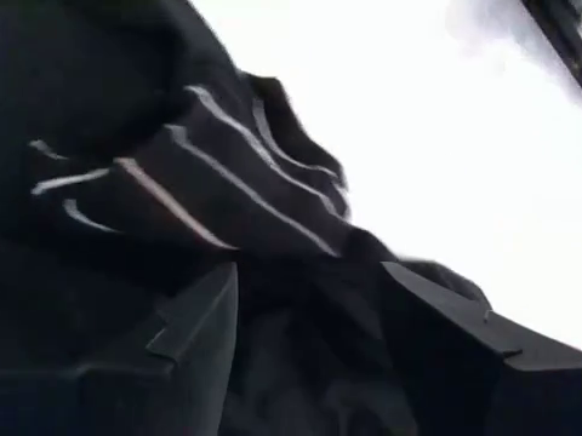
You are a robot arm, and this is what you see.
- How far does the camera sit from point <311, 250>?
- 15.9 cm
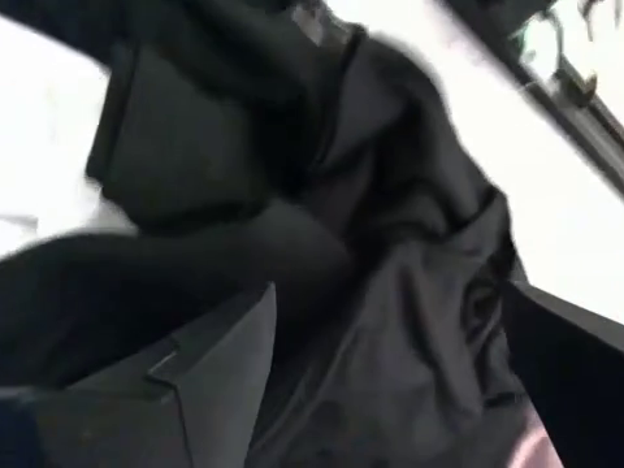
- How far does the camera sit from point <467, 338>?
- 18.2 cm
